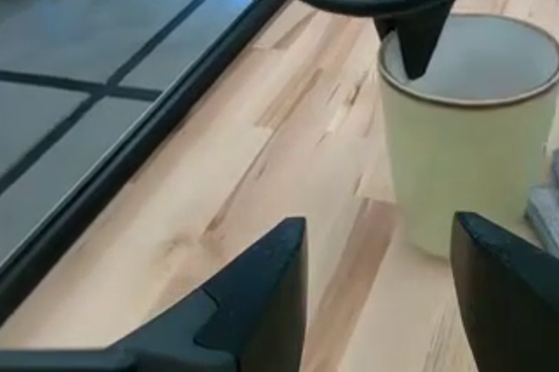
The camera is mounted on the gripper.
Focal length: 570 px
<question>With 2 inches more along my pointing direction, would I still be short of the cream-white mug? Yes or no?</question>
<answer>yes</answer>
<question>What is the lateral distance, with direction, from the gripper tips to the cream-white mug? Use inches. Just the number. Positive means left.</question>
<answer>-2.2</answer>
